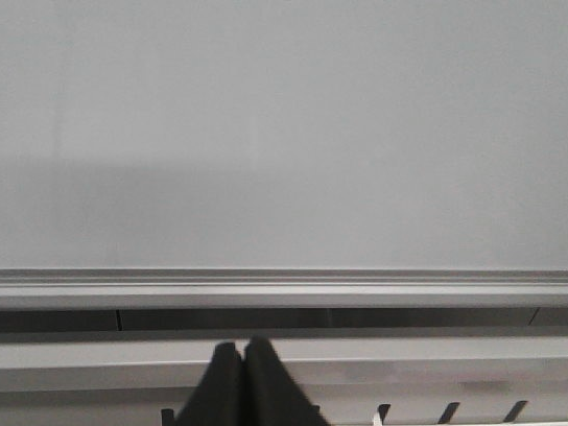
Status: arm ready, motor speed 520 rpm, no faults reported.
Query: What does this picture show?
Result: A plain pale grey surface sits above horizontal metal rails, with a dark, blurry shape poking up at the bottom edge.
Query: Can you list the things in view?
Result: Pale grey panel, metal rails, dark gripper-like shape
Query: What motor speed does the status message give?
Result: The motor speed is given as 520 rpm.
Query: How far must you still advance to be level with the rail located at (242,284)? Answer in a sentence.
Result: Along the tool axis, the rail located at (242,284) sits beyond the tool tip by 9.9 cm.
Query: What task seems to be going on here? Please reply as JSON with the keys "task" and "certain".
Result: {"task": "unclear; a dark gripper-like shape is in front of a grey panel and metal rails, not visibly holding anything", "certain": false}
